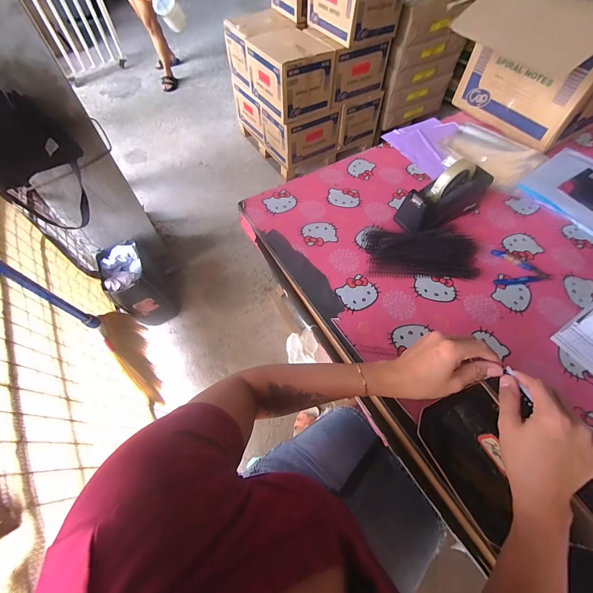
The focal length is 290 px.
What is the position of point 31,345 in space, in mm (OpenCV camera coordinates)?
(-616, 115, 674)

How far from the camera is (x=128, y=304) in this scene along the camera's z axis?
52.75 inches

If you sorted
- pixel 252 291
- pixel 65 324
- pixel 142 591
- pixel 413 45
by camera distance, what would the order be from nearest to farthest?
1. pixel 142 591
2. pixel 65 324
3. pixel 252 291
4. pixel 413 45

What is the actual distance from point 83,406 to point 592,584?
0.997 metres

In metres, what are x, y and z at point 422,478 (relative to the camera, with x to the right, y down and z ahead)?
(0.200, 0.290, 0.462)

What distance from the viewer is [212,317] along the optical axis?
63.66 inches

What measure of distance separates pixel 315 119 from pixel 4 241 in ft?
5.816

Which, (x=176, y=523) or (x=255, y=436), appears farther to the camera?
(x=255, y=436)

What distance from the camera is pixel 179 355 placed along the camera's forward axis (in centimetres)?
154.4

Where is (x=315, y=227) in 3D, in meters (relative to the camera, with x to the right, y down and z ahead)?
(0.047, -0.166, 0.696)

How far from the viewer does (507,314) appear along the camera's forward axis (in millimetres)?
574

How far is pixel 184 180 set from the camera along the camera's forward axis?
6.977ft

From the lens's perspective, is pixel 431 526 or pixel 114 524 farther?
pixel 431 526

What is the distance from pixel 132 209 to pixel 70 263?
0.428 meters

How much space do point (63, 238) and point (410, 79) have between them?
242.9cm

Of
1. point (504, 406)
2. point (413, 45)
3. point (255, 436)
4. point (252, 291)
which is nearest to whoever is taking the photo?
point (504, 406)

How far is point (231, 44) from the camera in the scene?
199.4cm

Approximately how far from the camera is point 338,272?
0.624 m

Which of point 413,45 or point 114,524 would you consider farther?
point 413,45

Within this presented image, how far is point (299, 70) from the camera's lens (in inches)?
64.27

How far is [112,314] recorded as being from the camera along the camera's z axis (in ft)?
3.880

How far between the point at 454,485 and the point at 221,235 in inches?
70.23

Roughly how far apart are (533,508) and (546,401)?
0.349 feet
